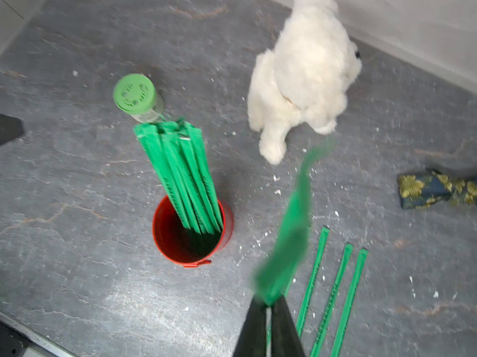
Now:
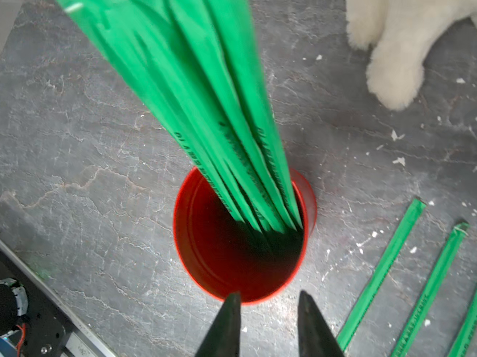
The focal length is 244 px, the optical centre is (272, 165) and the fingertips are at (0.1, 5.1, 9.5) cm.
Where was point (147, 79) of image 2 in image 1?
[161, 159]
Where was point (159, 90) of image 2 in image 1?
[165, 163]
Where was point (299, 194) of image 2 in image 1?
[223, 213]
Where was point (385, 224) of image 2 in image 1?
[271, 228]
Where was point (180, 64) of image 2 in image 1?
[179, 156]
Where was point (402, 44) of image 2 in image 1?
[271, 135]
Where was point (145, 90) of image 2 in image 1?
[158, 163]
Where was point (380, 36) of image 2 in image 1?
[263, 128]
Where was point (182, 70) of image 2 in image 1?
[180, 159]
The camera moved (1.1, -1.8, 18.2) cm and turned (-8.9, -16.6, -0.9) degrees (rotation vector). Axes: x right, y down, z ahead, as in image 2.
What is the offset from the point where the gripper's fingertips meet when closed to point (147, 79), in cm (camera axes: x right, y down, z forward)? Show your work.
Match in image 1: (161, 159)
Lens distortion: small
Corrected for the turn = (161, 159) rotated by (8.9, 16.6, 0.9) degrees = (238, 121)
Shift in x = 238 - 147 = 91 px
Pixels from centre = 238 - 272 = -34 px
Depth = (focal length * move right - pixels from centre * move ahead) / shift = (244 * 1.1 - (-34) * 18.2) / 91 = (268.4 - (-618.8)) / 91 = 887.2 / 91 = 9.7 cm
Right of the camera ≈ -5.0 cm
Down from the camera ≈ -3.2 cm
Offset = (right, down, depth) - fingertips = (-5.0, -3.2, 9.7) - (0.1, 5.1, 9.5) = (-5.1, -8.3, 0.2) cm
Between the fingers? no
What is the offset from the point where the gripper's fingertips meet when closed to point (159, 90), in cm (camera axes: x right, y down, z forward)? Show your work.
Match in image 1: (165, 163)
Lens distortion: small
Corrected for the turn = (165, 163) rotated by (8.9, 16.6, 0.9) degrees = (241, 125)
Shift in x = 241 - 159 = 82 px
Pixels from centre = 241 - 272 = -31 px
Depth = (focal length * move right - pixels from centre * move ahead) / shift = (244 * 1.1 - (-31) * 18.2) / 82 = (268.4 - (-564.2)) / 82 = 832.6 / 82 = 10.2 cm
Right of the camera ≈ -4.6 cm
Down from the camera ≈ -2.9 cm
Offset = (right, down, depth) - fingertips = (-4.6, -2.9, 10.2) - (0.1, 5.1, 9.5) = (-4.7, -8.0, 0.7) cm
Between the fingers? no
